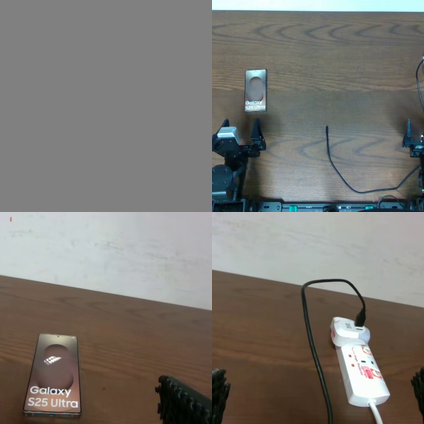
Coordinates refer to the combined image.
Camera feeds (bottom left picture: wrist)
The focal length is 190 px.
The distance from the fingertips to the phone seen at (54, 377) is 21 centimeters.
